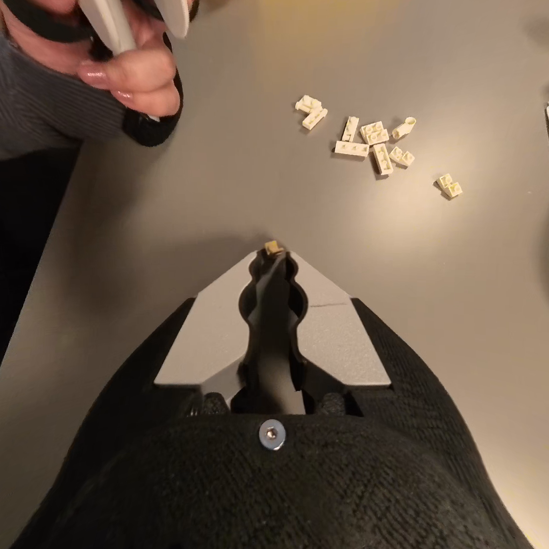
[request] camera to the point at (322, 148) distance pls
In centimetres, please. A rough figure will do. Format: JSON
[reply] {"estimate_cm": 18}
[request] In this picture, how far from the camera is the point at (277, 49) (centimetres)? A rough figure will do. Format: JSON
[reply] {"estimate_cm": 21}
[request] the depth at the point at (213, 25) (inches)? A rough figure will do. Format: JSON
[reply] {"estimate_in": 9}
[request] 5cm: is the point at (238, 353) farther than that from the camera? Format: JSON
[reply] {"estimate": true}
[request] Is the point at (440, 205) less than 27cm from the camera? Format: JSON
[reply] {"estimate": true}
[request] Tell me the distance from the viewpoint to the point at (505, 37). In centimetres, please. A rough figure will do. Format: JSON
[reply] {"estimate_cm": 20}
